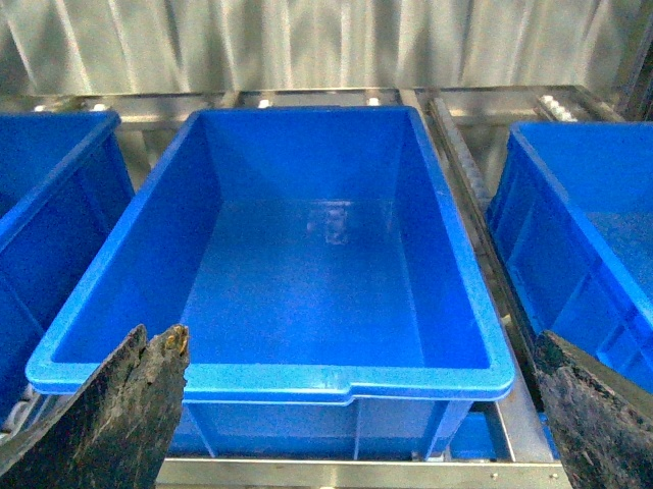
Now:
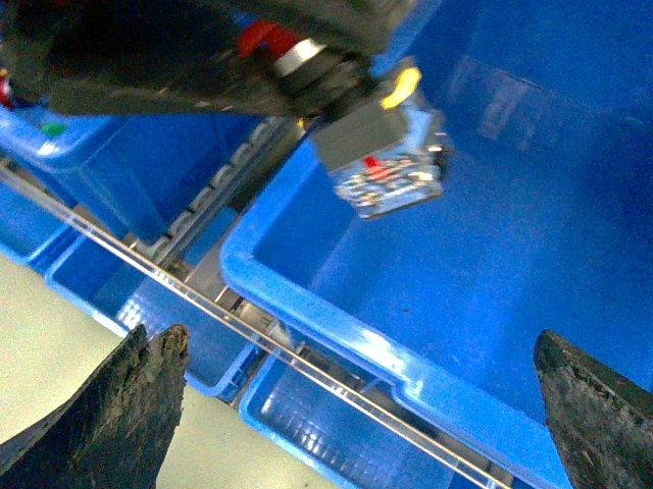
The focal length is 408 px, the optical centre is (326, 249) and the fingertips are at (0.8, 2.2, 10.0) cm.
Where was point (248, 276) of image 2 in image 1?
[49, 373]
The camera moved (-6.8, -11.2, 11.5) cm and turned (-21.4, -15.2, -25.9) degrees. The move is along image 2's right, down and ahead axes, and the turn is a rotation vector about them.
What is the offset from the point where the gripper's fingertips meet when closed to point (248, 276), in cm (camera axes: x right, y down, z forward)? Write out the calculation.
Same point in image 1: (49, 373)
Lens distortion: small
Corrected for the turn = (49, 373) rotated by (21.4, 15.2, 25.9) degrees = (192, 121)
Parallax in y = 121 - 276 = -155 px
Pixels from centre = 121 - 249 = -128 px
Depth = (focal length * move down - pixels from centre * move ahead) / parallax = (408 * (-11.2) - (-128) * 11.5) / (-155) = (-4569.6 - (-1472)) / (-155) = -3097.6 / (-155) = 20.0 cm
Right of the camera = (x - centre x) * depth / focal length = (248 - 326) * 20.0 / 408 = -3.8 cm
Down from the camera = (y - centre y) * depth / focal length = (276 - 249) * 20.0 / 408 = 1.3 cm
From the fingertips = (right, down, depth) - fingertips = (-3.8, 1.3, 20.0) - (0.8, 2.2, 10.0) = (-4.6, -0.9, 10.0) cm
Between the fingers? no
